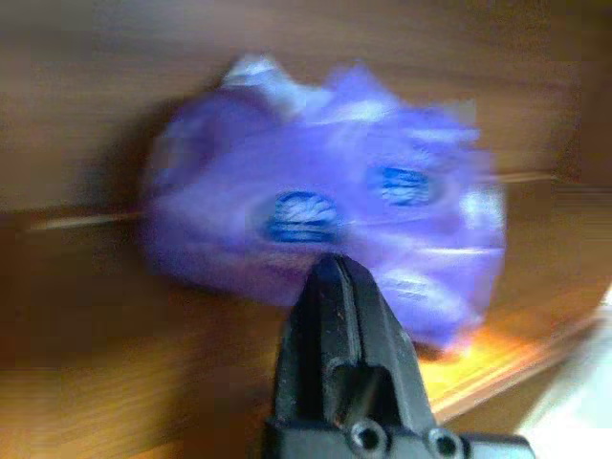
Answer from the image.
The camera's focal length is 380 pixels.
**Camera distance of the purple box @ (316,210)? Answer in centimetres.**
12.6 cm

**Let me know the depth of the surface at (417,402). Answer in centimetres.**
6.9 cm

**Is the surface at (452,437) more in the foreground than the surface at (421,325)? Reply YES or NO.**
YES

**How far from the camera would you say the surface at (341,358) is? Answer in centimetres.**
6.7 cm

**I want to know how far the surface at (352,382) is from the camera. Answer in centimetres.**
6.8 cm

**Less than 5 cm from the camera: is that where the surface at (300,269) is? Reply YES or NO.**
NO

